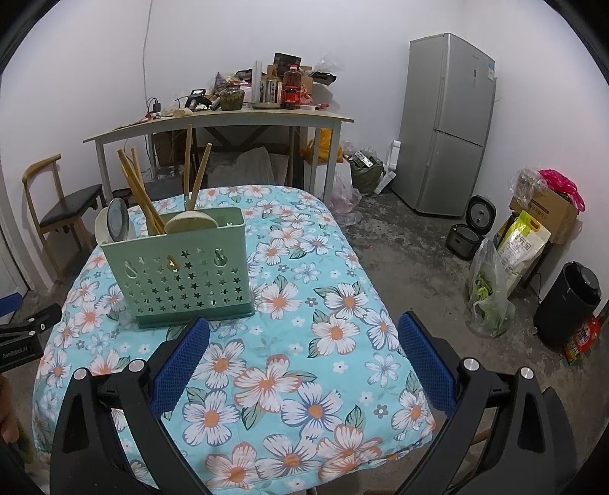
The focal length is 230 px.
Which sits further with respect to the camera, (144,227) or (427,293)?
(427,293)

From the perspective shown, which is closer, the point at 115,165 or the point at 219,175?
the point at 219,175

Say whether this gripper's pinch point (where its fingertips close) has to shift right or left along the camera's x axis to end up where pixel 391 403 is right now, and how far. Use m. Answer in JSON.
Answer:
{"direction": "right", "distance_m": 0.108}

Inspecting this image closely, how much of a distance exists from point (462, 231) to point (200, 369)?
1.71 meters

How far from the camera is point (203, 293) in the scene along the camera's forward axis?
0.28m

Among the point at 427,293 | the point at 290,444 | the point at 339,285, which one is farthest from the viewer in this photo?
the point at 427,293

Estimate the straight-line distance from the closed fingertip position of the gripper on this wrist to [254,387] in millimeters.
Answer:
169

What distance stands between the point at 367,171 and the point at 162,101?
2056 mm

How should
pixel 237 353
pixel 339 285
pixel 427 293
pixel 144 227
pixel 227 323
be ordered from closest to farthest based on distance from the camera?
pixel 237 353 → pixel 227 323 → pixel 339 285 → pixel 144 227 → pixel 427 293

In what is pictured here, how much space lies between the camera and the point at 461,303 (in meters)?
1.03

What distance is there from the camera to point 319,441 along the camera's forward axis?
19.1 centimetres

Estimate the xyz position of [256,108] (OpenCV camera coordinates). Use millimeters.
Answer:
(-244, -777, 1089)

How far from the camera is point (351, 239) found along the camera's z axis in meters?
1.46

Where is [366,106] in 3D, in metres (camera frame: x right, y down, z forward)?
(0.613, -1.378, 1.851)

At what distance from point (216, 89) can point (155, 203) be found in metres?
1.37

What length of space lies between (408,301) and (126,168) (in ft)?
3.83

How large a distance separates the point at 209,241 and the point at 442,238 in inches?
70.15

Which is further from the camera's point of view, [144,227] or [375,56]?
[375,56]

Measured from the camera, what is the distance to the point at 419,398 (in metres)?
0.23

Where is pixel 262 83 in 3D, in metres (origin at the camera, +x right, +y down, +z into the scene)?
(-0.213, -0.906, 1.011)

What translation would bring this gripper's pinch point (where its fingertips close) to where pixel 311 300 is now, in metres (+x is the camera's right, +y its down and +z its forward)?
(0.013, 0.038, 0.223)

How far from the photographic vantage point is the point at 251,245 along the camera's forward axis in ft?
1.46

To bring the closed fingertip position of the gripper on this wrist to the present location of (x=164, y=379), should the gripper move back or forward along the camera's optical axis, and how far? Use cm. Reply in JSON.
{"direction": "back", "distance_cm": 6.7}

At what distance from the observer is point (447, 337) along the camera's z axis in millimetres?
870

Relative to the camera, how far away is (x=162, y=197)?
1.05 m

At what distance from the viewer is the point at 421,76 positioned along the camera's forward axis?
1406mm

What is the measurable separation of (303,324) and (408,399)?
178mm
